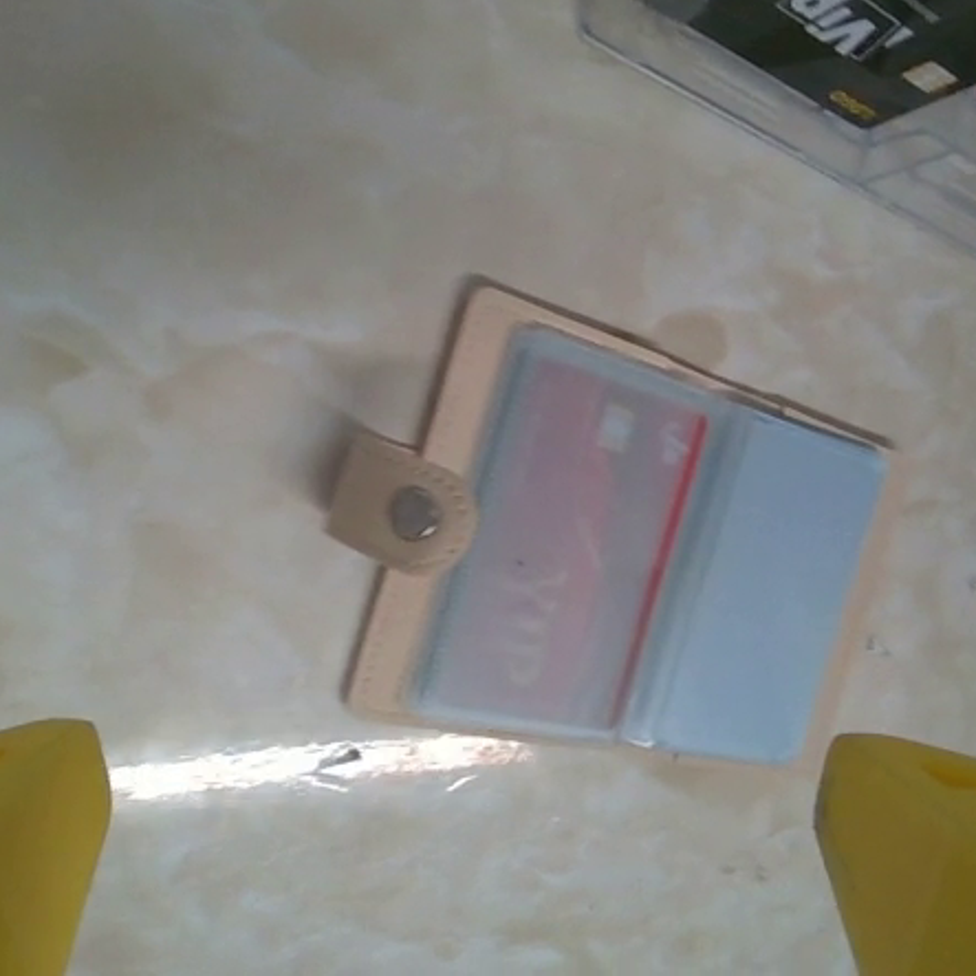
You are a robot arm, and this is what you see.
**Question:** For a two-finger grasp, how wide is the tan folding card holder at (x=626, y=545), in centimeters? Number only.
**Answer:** 10.1

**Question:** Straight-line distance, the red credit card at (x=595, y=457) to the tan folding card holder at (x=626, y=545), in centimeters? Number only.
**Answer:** 2.5

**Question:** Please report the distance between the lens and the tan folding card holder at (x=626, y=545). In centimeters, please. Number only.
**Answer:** 22.0

